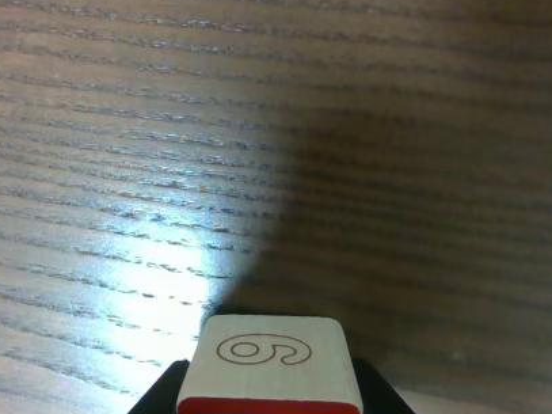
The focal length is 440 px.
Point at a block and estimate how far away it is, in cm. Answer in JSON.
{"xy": [270, 402], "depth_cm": 6.9}
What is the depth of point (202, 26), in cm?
8.7
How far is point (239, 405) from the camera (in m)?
0.069
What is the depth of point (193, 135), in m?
0.092
